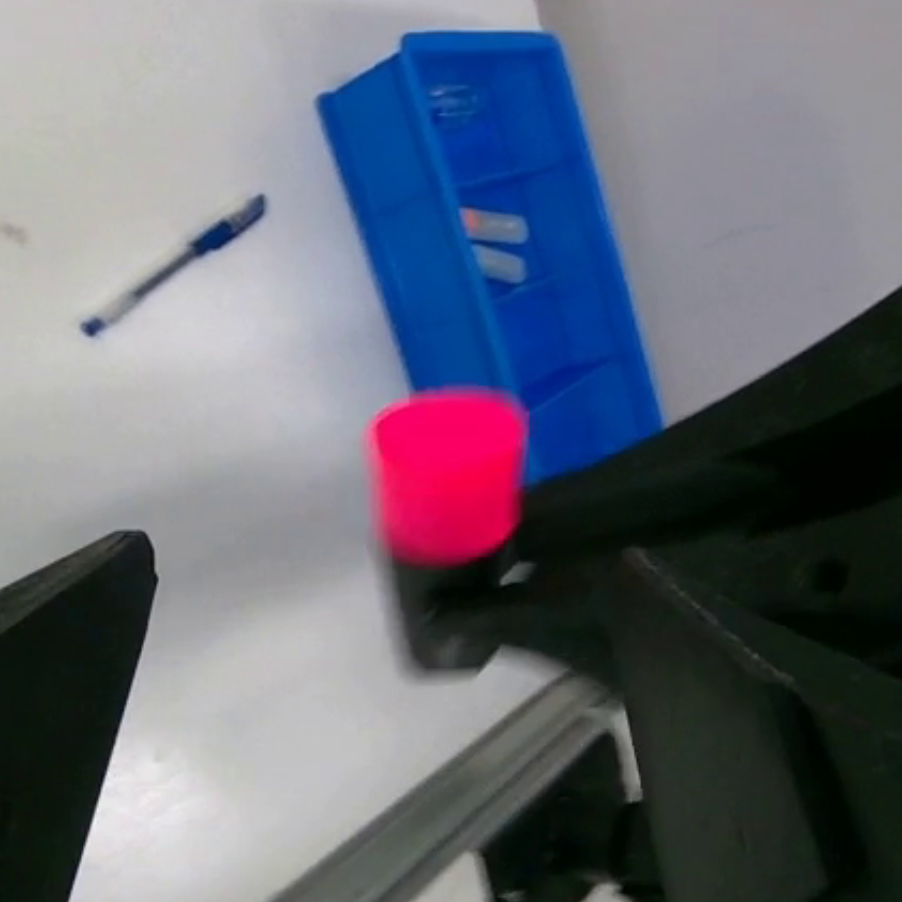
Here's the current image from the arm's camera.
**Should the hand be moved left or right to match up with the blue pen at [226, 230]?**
left

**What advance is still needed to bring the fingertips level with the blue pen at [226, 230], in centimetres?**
about 33.2 centimetres

